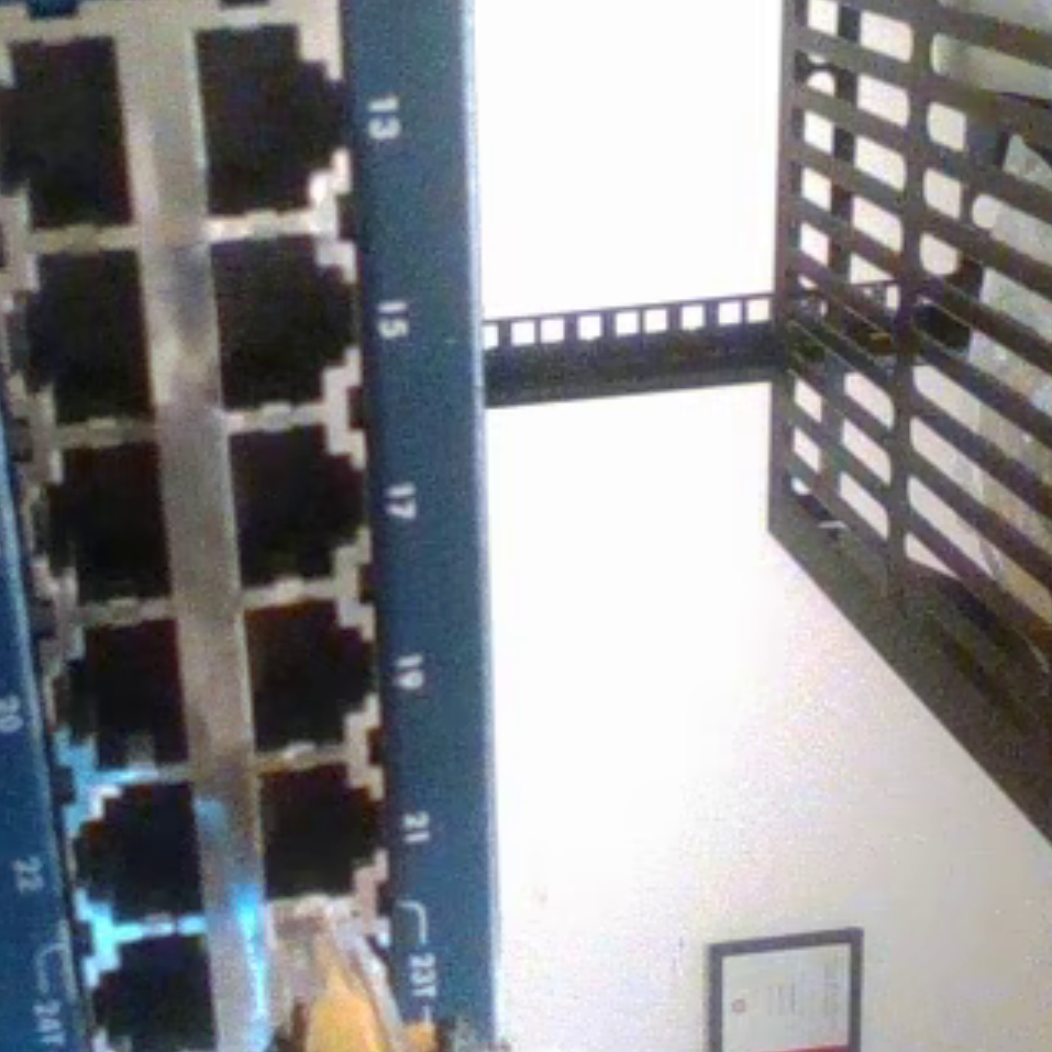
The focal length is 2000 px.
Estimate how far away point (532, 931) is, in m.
4.51
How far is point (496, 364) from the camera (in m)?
0.92
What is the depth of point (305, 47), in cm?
13.7
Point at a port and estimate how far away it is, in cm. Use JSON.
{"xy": [272, 103], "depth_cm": 13.9}
